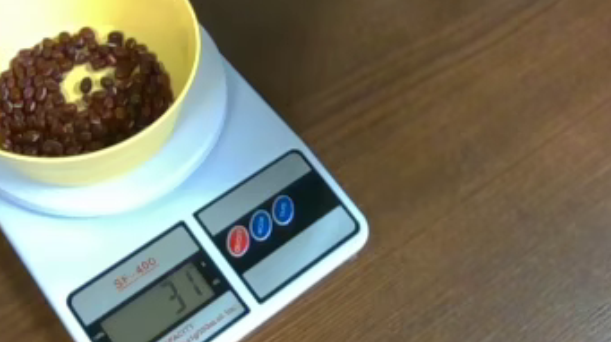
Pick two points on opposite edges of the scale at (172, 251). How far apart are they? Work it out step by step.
Real span ~ 15.1 cm
Edge pixels: (36, 282), (275, 114)
Span in pixels = sqrt((275 - 36)**2 + (282 - 114)**2) = 292 px
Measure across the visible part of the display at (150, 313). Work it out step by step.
Real span ~ 5.1 cm
Edge pixels: (112, 340), (202, 278)
Span in pixels = sqrt((202 - 112)**2 + (340 - 278)**2) = 109 px
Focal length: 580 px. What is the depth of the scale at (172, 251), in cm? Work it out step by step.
Depth = focal length * real span / span in pixels = 580 * 15.1 / 292 = 30.0 cm
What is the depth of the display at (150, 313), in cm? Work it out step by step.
Depth = focal length * real span / span in pixels = 580 * 5.1 / 109 = 27.1 cm
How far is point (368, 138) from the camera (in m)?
0.34
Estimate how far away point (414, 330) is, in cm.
29.6
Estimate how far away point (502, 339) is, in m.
0.30
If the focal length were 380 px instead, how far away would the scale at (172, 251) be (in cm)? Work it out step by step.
Depth = focal length * real span / span in pixels = 380 * 15.1 / 292 = 19.7 cm
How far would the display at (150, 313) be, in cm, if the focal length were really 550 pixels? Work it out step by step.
Depth = focal length * real span / span in pixels = 550 * 5.1 / 109 = 25.7 cm
